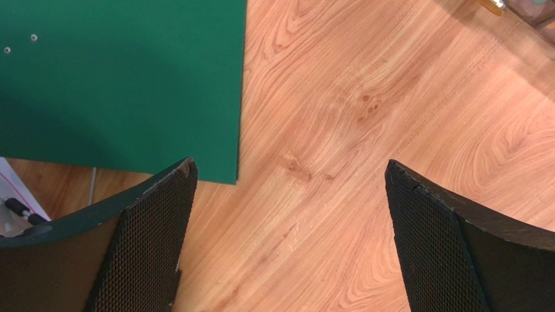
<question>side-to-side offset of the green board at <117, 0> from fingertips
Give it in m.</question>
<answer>Left by 0.176m</answer>
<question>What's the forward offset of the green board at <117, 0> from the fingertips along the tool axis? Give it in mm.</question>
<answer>About 233mm</answer>
